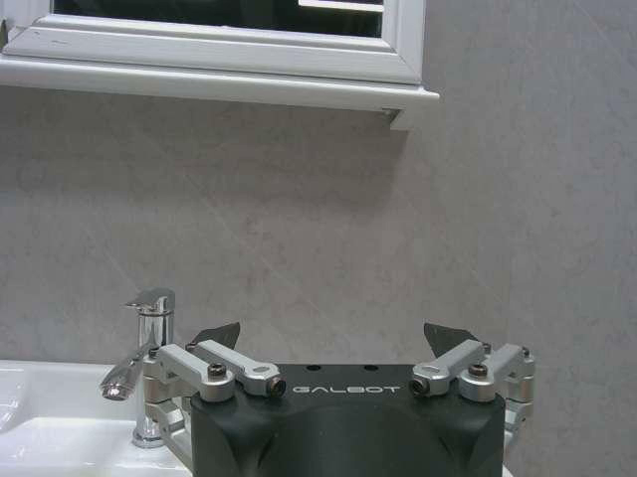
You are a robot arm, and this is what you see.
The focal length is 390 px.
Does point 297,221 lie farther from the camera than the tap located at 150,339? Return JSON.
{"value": true}
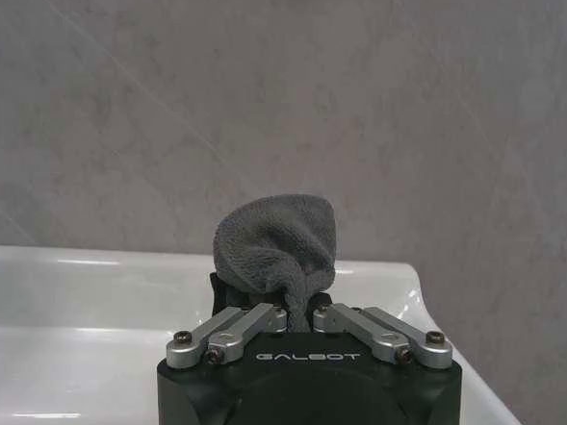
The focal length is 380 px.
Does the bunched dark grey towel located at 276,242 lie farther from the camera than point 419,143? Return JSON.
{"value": false}
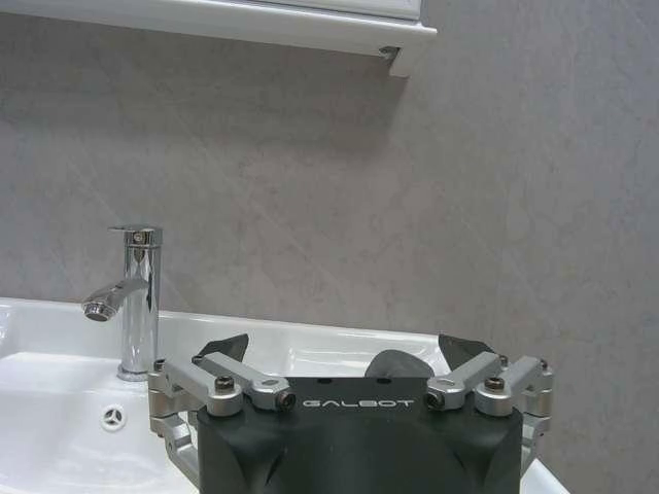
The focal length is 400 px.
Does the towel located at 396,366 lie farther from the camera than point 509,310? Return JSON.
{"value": false}
